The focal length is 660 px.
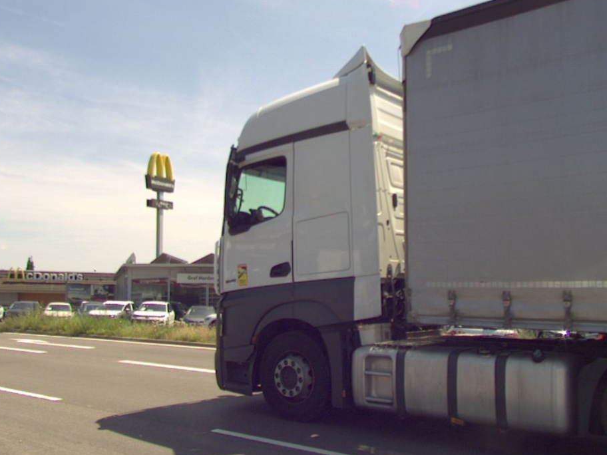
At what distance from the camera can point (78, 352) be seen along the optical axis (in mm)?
15673

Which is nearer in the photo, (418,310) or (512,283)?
(512,283)

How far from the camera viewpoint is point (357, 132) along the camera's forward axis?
6.93 meters

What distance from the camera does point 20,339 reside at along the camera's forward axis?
20.1 meters

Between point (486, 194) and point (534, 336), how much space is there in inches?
73.7

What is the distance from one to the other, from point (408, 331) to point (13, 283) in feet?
182

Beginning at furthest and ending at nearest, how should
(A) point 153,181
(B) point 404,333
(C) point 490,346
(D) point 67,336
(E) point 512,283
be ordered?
1. (A) point 153,181
2. (D) point 67,336
3. (B) point 404,333
4. (C) point 490,346
5. (E) point 512,283

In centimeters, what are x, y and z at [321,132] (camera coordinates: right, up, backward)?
(19, 99, -726)

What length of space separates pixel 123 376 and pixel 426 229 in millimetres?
6782

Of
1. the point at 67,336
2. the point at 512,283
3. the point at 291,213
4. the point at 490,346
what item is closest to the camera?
the point at 512,283

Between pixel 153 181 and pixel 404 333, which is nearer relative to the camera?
pixel 404 333

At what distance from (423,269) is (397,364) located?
925mm

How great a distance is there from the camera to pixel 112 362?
13207 millimetres

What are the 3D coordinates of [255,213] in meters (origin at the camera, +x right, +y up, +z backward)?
(-0.57, 0.16, -7.87)

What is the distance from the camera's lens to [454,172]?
6238 millimetres

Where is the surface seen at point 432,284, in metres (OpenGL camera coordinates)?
(1.24, -0.54, -6.43)

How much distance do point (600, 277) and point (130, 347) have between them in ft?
45.5

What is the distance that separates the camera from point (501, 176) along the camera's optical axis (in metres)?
8.32

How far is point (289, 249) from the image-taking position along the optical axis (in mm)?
7363

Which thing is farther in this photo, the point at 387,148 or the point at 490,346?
the point at 387,148

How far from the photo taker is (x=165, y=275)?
1521 inches

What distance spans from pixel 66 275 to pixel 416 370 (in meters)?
55.2

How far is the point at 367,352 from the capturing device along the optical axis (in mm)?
6782
